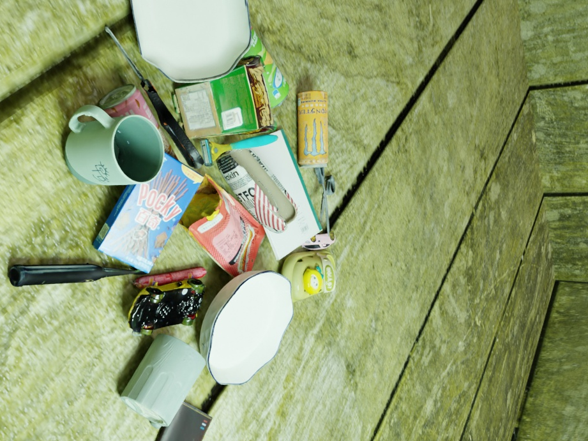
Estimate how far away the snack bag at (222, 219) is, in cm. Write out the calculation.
Edge pixels: (192, 198), (255, 261)
Physical size across the line of sight ≈ 14.5 cm
Size in pixels = √((255 − 192)² + (261 − 198)²) = 89 px
Focal length ≈ 590 px
Distance from the camera = focal length × physical size / size in pixels = 590 × 14.5 / 89 = 96.1 cm
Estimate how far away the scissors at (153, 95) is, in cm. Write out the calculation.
Edge pixels: (105, 28), (199, 168)
Physical size across the line of sight ≈ 23.1 cm
Size in pixels = √((199 − 105)² + (168 − 28)²) = 169 px
Distance from the camera = focal length × physical size / size in pixels = 590 × 23.1 / 169 = 80.6 cm
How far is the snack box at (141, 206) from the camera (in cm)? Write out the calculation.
Edge pixels: (178, 161), (119, 260)
Physical size across the line of sight ≈ 15.7 cm
Size in pixels = √((178 − 119)² + (260 − 161)²) = 115 px
Distance from the camera = focal length × physical size / size in pixels = 590 × 15.7 / 115 = 80.5 cm
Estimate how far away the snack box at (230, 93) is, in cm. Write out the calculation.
Edge pixels: (176, 106), (267, 89)
Physical size across the line of sight ≈ 14.0 cm
Size in pixels = √((267 − 176)² + (106 − 89)²) = 93 px
Distance from the camera = focal length × physical size / size in pixels = 590 × 14.0 / 93 = 88.8 cm
